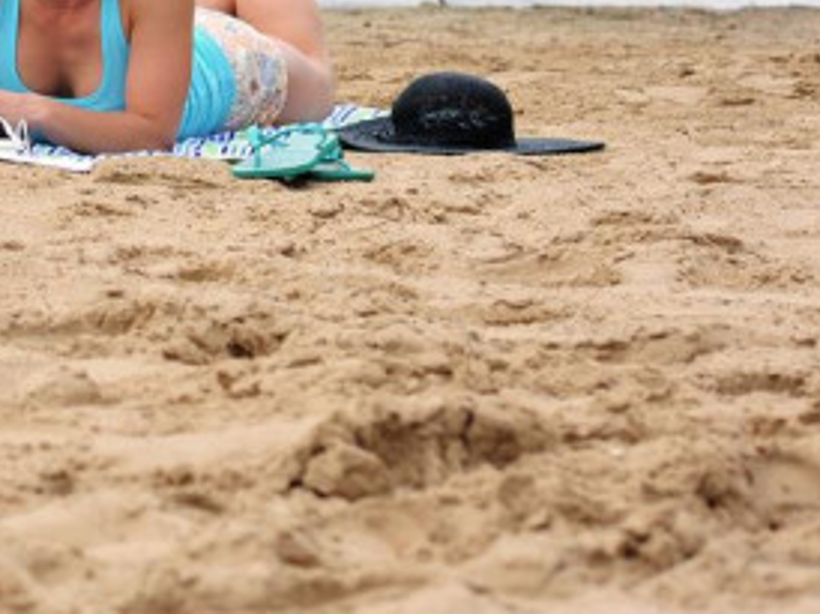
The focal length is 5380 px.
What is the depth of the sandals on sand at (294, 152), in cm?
1183.2
